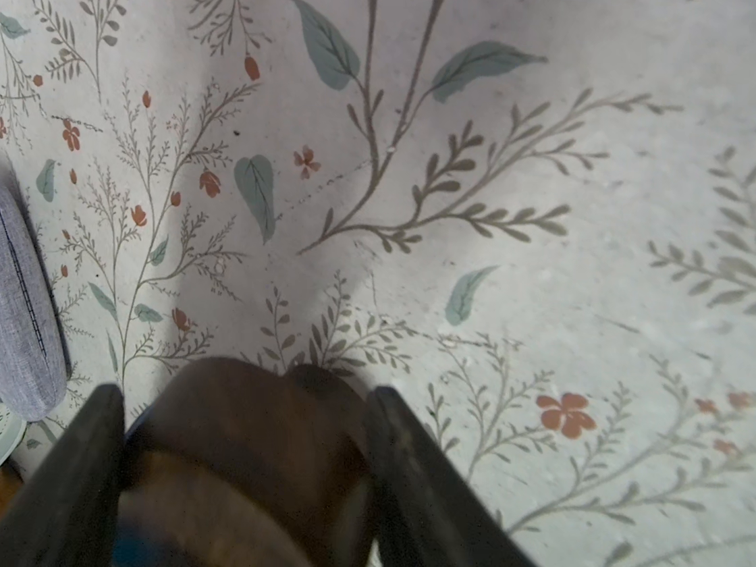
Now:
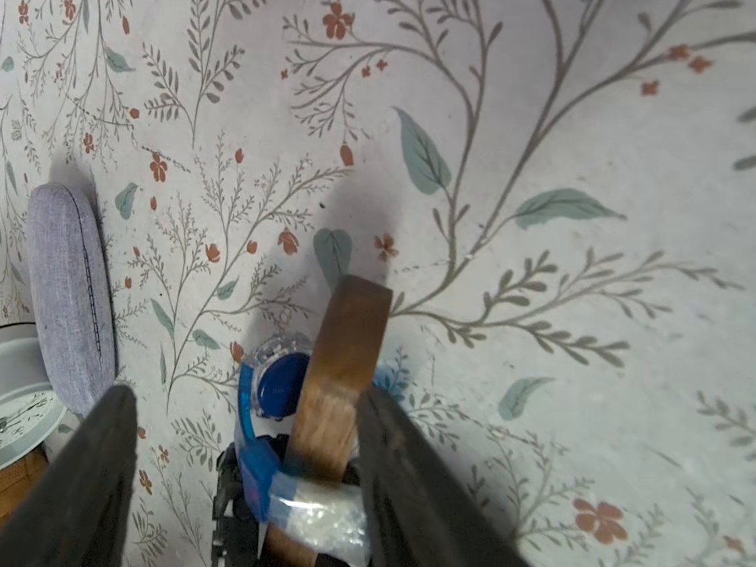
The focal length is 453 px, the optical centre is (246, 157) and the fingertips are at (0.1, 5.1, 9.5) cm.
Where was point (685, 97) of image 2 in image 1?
out of view
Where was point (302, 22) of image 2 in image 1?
out of view
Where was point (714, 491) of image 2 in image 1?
[678, 351]
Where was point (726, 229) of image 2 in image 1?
[654, 42]
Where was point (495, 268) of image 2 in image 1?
[419, 155]
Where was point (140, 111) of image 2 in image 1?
[42, 76]
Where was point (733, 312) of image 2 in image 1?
[674, 139]
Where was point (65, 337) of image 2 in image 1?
[1, 341]
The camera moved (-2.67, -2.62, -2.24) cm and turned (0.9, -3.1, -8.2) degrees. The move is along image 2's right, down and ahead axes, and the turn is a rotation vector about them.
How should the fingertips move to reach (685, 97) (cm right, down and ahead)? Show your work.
In image 1: out of view, so can't triangulate
Depth ≈ 11.9 cm
Right of the camera = (x - centre x) * depth / focal length = (685 - 246) * 11.9 / 453 = 11.5 cm
Down from the camera = (y - centre y) * depth / focal length = (97 - 157) * 11.9 / 453 = -1.6 cm
From the fingertips = (right, down, depth) - fingertips = (11.5, -1.6, 11.9) - (0.1, 5.1, 9.5) = (11.4, -6.7, 2.4) cm
Between the fingers? no
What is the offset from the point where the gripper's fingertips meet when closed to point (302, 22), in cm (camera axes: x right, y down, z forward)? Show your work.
In image 1: out of view, so can't triangulate
Depth ≈ 19.4 cm
Right of the camera ≈ 2.4 cm
Down from the camera ≈ -5.4 cm
From the fingertips = (right, down, depth) - fingertips = (2.4, -5.4, 19.4) - (0.1, 5.1, 9.5) = (2.3, -10.5, 9.9) cm
Between the fingers? no
